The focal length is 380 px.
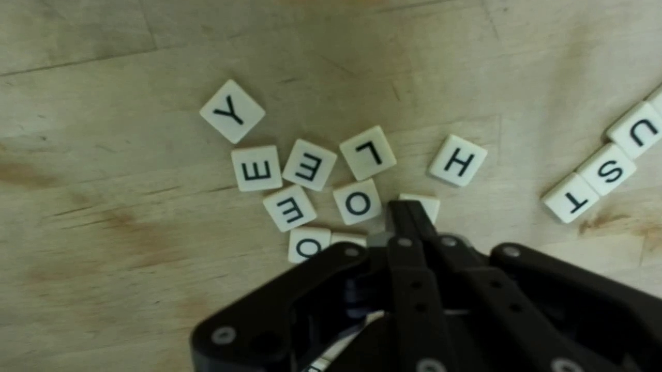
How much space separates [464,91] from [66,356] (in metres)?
0.245

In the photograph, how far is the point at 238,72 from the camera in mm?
148

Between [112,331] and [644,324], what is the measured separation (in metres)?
0.225

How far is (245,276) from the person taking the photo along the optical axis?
18.9 centimetres

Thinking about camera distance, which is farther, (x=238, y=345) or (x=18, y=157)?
(x=18, y=157)

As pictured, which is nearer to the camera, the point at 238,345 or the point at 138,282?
the point at 238,345

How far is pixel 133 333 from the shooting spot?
0.202 meters

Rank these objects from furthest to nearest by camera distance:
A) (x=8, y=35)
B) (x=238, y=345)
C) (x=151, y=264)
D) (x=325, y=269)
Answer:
1. (x=151, y=264)
2. (x=8, y=35)
3. (x=325, y=269)
4. (x=238, y=345)

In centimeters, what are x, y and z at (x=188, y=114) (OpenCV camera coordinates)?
(-5.9, -2.9, 15.4)

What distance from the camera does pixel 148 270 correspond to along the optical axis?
186mm

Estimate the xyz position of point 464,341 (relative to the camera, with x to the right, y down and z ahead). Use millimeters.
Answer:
(30, 35, 86)

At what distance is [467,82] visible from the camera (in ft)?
0.502

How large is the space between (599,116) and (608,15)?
40mm

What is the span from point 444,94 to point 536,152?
51mm

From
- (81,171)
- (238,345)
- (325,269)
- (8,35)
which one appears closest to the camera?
(238,345)

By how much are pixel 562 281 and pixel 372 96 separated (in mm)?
93

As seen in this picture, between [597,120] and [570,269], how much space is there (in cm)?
8.5

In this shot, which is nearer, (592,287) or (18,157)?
(592,287)

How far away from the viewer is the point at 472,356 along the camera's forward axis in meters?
0.082

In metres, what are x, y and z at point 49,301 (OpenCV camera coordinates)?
(-0.143, 0.058, 0.192)

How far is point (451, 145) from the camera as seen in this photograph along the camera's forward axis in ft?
0.523

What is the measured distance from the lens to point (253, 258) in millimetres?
184

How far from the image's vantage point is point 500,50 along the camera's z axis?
0.148 meters
